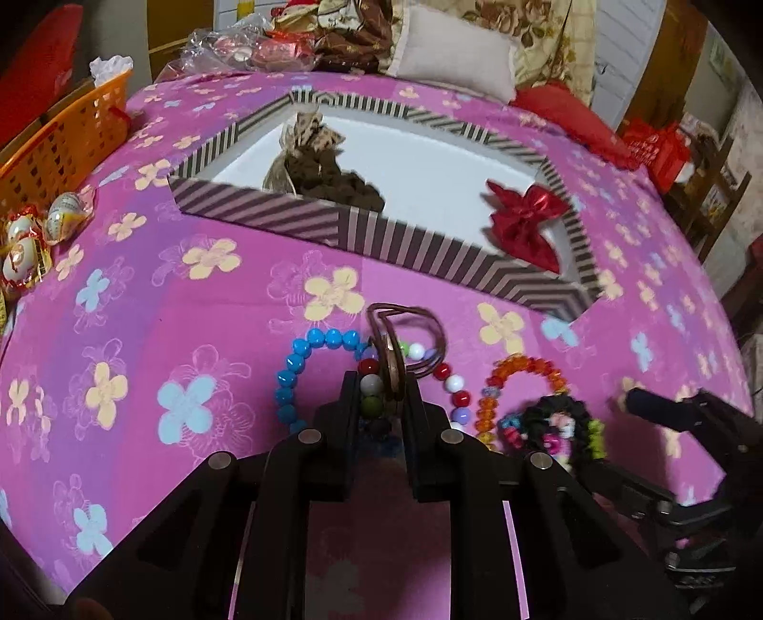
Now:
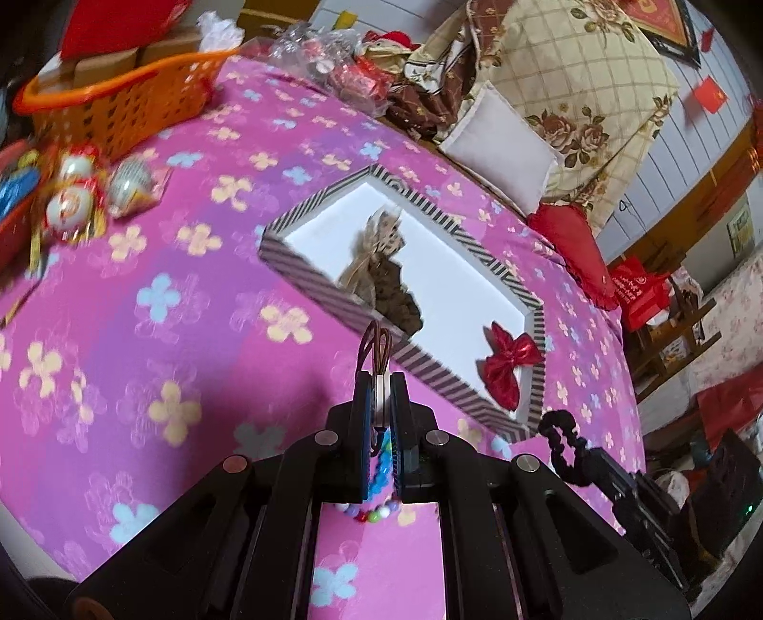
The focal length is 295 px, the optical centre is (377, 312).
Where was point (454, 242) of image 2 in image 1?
[412, 125]
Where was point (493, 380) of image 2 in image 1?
[511, 242]
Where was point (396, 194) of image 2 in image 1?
[328, 107]
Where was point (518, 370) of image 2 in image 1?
[545, 230]
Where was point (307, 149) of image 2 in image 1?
[231, 115]
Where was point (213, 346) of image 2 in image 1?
[136, 310]
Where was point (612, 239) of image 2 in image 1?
[608, 107]
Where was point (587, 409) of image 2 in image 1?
[652, 269]
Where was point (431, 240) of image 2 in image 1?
[383, 132]
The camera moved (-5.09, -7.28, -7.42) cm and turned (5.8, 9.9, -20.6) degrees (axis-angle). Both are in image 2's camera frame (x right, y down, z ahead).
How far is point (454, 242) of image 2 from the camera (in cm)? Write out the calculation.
In image 1: (412, 125)
Lens distortion: too large to triangulate
Estimated depth ≈ 40.5 cm
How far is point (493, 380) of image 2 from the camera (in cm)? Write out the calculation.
In image 1: (511, 242)
Lens distortion: too large to triangulate
Estimated depth ≈ 30.2 cm
